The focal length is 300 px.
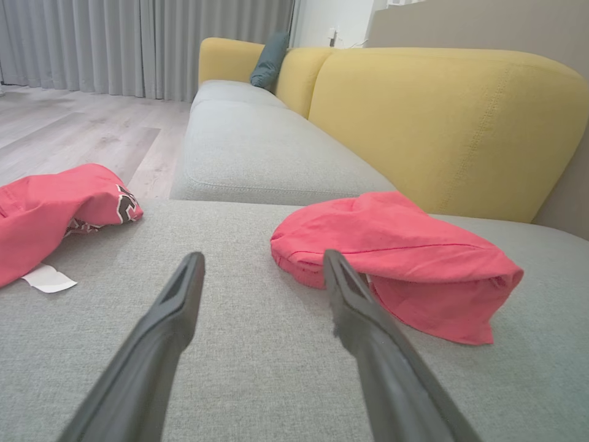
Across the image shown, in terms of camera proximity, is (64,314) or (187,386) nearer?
(187,386)

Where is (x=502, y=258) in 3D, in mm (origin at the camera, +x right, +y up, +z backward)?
(166, -31, -253)

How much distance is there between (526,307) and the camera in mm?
346

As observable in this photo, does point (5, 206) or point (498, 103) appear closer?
point (5, 206)

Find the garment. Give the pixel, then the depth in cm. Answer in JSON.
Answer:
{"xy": [391, 257], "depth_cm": 26.4}

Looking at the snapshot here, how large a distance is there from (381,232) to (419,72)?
0.76 metres

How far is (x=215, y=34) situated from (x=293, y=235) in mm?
3728

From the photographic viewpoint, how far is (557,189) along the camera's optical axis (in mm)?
774

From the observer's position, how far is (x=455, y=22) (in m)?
1.15

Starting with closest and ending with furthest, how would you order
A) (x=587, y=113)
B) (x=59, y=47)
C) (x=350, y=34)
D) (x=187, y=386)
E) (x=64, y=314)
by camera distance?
(x=187, y=386) → (x=64, y=314) → (x=587, y=113) → (x=350, y=34) → (x=59, y=47)

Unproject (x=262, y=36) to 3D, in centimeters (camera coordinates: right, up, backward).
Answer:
(-35.8, 207.8, -340.3)

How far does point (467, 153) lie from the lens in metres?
0.69

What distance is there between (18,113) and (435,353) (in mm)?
2945

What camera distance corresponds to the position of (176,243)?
1.087ft

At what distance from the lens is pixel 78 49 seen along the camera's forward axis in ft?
9.71

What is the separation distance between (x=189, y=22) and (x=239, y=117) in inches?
111.40

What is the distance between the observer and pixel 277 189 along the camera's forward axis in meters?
0.66

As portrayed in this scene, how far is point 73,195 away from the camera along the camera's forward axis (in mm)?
270
